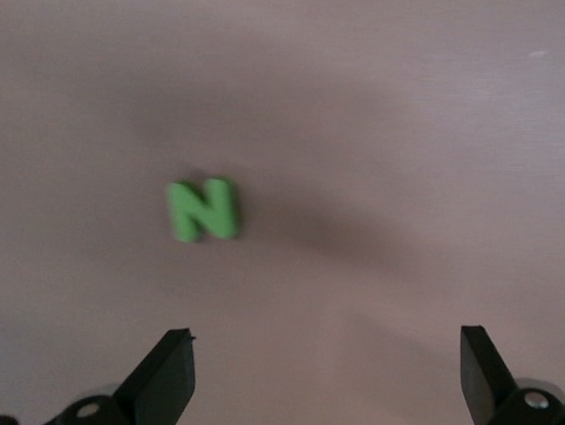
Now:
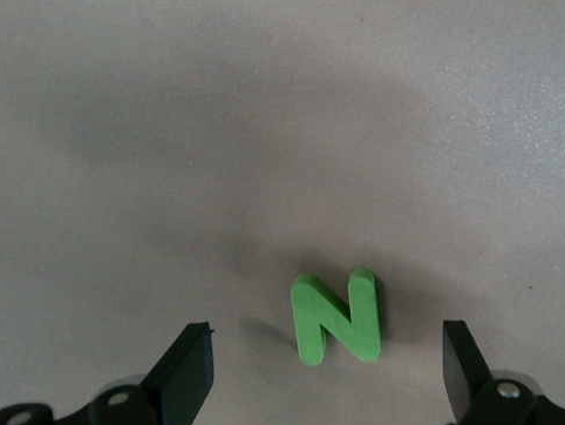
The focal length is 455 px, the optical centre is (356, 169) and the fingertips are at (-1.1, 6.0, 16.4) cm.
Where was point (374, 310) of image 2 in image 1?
[230, 204]
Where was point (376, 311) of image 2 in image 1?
[232, 205]
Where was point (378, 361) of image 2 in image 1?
[232, 239]
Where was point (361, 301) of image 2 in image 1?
[217, 195]
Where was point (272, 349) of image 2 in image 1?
[146, 222]
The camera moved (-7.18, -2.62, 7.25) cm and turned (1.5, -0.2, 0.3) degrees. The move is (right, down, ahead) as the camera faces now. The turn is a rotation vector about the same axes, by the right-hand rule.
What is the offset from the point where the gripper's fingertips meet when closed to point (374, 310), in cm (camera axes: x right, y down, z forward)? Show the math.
In image 1: (230, 204)
Lens distortion: small
Corrected for the turn = (230, 204) rotated by (-1.5, 0.2, -0.3) degrees = (232, 217)
Shift in x = 232 - 374 = -142 px
Pixels from centre = 232 - 356 = -124 px
Depth = (focal length · move right - pixels from centre · move ahead) / shift = (455 · (-7.18) - (-124) · 7.25) / (-142) = (-3266.9 - (-899)) / (-142) = -2367.9 / (-142) = 16.7 cm
Right of the camera = (x - centre x) · depth / focal length = (374 - 356) · 16.7 / 455 = 0.7 cm
Down from the camera = (y - centre y) · depth / focal length = (310 - 169) · 16.7 / 455 = 5.2 cm
Offset = (right, down, depth) - fingertips = (0.7, 5.2, 16.7) - (-1.1, 6.0, 16.4) = (1.8, -0.8, 0.3) cm
Would the fingertips close on that exact spot? yes
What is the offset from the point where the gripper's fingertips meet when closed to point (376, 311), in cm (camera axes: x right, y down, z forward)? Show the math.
In image 1: (232, 205)
Lens distortion: small
Corrected for the turn = (232, 205) rotated by (-1.5, 0.2, -0.3) degrees = (234, 218)
Shift in x = 234 - 376 = -142 px
Pixels from centre = 234 - 356 = -122 px
Depth = (focal length · move right - pixels from centre · move ahead) / shift = (455 · (-7.18) - (-122) · 7.25) / (-142) = (-3266.9 - (-884.5)) / (-142) = -2382.4 / (-142) = 16.8 cm
Right of the camera = (x - centre x) · depth / focal length = (376 - 356) · 16.8 / 455 = 0.7 cm
Down from the camera = (y - centre y) · depth / focal length = (311 - 169) · 16.8 / 455 = 5.2 cm
Offset = (right, down, depth) - fingertips = (0.7, 5.2, 16.8) - (-1.1, 6.0, 16.4) = (1.8, -0.8, 0.4) cm
Would the fingertips close on that exact spot? yes
